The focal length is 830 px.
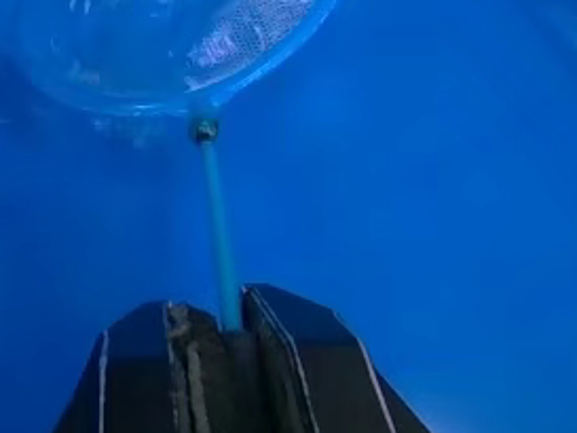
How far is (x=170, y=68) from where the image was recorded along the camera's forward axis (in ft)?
0.54

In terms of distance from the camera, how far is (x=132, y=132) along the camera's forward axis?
0.17 metres

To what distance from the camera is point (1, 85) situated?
17.2cm

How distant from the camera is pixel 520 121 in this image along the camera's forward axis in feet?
0.59

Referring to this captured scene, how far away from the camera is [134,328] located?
0.08m

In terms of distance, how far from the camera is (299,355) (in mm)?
71

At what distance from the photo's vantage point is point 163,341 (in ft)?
0.24

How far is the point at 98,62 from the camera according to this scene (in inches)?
6.53

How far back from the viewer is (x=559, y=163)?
0.18 meters

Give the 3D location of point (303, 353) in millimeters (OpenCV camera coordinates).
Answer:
(1, 12, 71)
